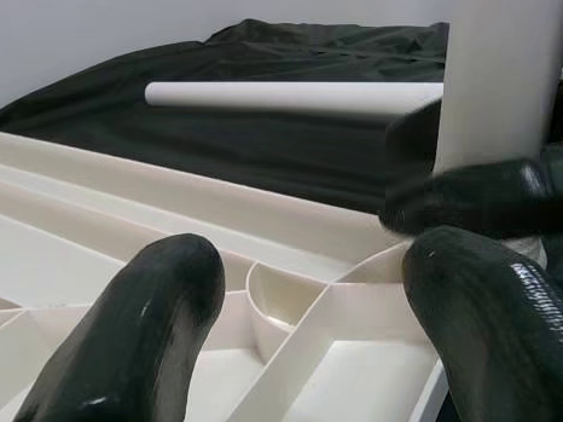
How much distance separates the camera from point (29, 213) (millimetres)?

297

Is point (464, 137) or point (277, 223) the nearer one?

point (464, 137)

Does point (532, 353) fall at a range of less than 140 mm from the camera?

Yes

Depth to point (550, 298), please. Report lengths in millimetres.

66

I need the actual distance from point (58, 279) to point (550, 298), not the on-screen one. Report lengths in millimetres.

230

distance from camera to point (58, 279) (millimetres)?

241

